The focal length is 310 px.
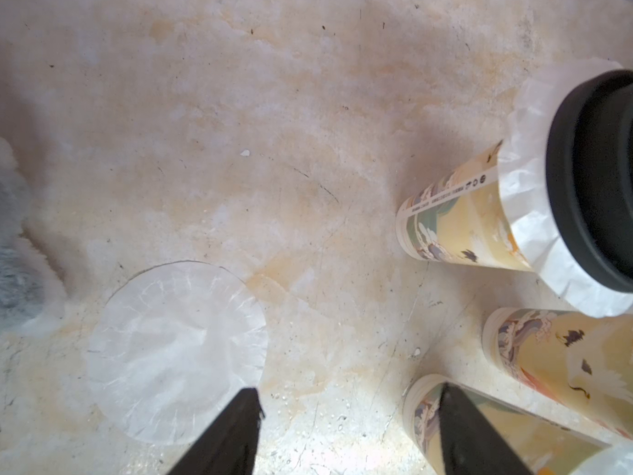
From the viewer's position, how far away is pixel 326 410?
258 millimetres

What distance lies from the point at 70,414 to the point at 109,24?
262 mm

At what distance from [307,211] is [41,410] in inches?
8.49

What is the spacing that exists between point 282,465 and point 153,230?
0.194m

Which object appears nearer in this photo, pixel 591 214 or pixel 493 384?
pixel 591 214

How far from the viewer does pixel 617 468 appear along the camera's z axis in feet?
0.350

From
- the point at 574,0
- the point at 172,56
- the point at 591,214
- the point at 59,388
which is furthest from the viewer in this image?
the point at 574,0

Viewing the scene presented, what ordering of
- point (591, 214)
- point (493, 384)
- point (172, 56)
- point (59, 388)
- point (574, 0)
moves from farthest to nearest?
point (574, 0)
point (493, 384)
point (172, 56)
point (59, 388)
point (591, 214)

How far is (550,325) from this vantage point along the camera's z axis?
0.741 ft

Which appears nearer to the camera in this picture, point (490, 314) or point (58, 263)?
point (58, 263)

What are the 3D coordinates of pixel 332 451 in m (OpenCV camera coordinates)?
(0.015, 0.162, 0.256)

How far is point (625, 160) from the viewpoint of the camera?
97mm

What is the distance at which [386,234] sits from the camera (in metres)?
0.281

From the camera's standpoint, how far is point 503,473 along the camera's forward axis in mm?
58

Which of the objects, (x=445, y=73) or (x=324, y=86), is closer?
(x=324, y=86)

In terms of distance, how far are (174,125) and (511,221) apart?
24.4cm

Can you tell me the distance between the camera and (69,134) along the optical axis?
0.238 m

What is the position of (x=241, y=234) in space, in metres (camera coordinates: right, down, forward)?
(-0.058, -0.003, 0.256)

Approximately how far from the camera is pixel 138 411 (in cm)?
23.3

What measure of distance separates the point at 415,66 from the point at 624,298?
10.40 inches

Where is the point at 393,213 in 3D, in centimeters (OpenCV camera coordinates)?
(7.3, -2.1, 28.4)

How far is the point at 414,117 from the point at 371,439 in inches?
10.93

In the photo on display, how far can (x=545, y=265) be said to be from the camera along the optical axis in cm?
11.5
